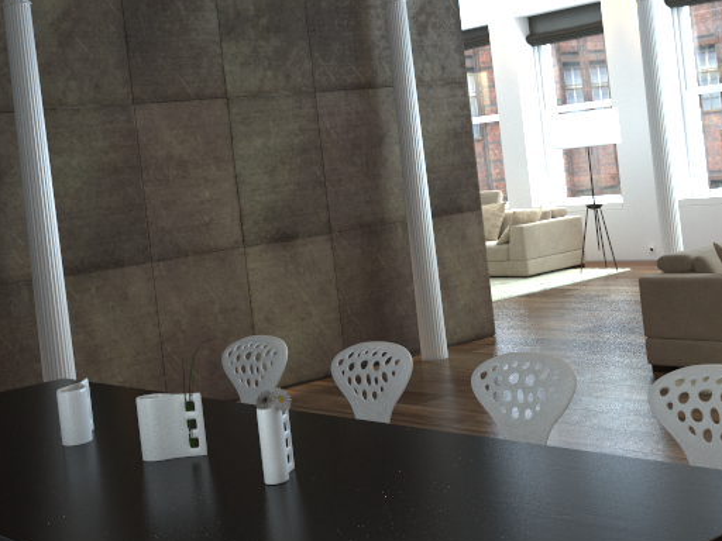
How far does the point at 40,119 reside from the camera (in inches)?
278

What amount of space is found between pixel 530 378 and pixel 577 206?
276 inches

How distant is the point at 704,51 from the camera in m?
13.5

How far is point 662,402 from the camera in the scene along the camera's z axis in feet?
11.6

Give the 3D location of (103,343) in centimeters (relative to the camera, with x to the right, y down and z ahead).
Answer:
(-158, 44, 767)

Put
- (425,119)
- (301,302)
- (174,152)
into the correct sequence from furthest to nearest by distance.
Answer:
(425,119) → (301,302) → (174,152)

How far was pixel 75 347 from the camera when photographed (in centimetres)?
755

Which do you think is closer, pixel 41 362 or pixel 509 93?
pixel 41 362

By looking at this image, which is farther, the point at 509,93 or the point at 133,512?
the point at 509,93

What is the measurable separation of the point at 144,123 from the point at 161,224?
654 millimetres

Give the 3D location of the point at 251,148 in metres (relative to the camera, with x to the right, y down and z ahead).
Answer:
(-0.74, -0.82, 8.39)

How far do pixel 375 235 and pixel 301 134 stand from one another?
3.20 feet

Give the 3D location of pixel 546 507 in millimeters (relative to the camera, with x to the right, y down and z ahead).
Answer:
(388, 496, 2683)

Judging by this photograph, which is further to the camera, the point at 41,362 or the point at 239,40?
the point at 239,40

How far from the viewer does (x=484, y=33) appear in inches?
622

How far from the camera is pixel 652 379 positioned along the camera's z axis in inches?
297

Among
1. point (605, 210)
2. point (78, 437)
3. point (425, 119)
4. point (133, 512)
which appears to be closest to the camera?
point (133, 512)

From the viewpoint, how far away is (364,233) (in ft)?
29.6

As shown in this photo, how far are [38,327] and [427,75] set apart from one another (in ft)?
12.3

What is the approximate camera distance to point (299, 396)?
8247 millimetres

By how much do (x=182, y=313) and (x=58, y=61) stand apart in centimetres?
178

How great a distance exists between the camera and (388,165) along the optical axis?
9.18 meters

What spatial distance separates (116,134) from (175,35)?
2.62 ft
